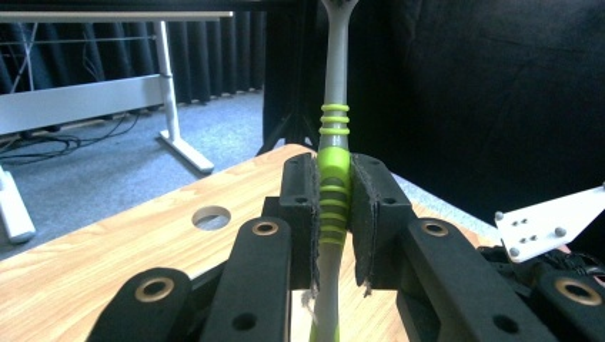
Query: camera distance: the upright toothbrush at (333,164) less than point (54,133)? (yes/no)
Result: yes
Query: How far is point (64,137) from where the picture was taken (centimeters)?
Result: 169.6 cm
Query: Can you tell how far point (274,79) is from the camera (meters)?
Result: 1.336 m
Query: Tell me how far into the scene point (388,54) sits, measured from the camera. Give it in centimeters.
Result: 119.7 cm
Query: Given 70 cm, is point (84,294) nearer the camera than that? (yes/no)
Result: yes
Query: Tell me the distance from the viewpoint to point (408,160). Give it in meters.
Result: 1.268 m
